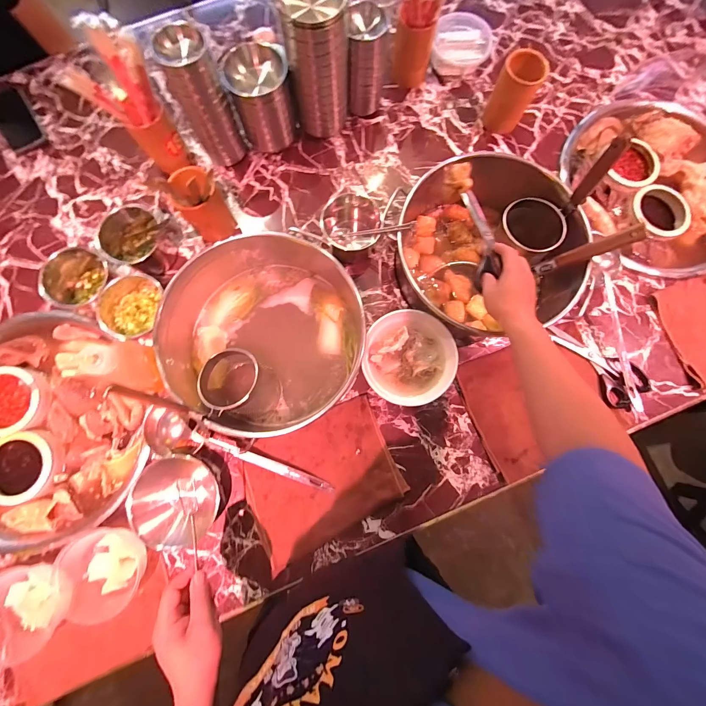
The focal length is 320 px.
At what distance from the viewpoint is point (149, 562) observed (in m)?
0.560

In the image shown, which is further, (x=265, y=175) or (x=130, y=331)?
(x=265, y=175)

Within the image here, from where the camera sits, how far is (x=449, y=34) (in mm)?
711

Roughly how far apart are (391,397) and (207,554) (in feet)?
1.455

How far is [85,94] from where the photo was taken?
1.715 ft

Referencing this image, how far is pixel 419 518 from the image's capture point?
1.953ft

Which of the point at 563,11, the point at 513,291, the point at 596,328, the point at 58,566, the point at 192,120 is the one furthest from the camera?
the point at 563,11

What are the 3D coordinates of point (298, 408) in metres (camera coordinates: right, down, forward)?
(-0.109, 0.111, 0.636)

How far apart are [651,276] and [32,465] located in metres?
1.309

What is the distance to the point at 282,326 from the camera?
0.663 m

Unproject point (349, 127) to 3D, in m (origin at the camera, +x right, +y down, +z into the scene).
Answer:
(-0.008, -0.520, 0.729)

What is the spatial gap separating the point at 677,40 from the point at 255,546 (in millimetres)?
1491

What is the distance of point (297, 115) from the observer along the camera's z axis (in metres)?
0.688

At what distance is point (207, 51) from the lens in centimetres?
51.6

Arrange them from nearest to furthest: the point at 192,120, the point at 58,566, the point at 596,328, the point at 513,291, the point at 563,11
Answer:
the point at 513,291 < the point at 58,566 < the point at 192,120 < the point at 596,328 < the point at 563,11

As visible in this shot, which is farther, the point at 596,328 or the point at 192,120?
the point at 596,328

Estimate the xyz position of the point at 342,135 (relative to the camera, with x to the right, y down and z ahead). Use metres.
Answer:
(-0.024, -0.499, 0.725)

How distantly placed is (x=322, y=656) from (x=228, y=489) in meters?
0.377

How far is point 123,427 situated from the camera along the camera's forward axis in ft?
2.005

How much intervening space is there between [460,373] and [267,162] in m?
0.629

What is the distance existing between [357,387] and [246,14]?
0.949 meters

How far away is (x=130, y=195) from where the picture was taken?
696mm
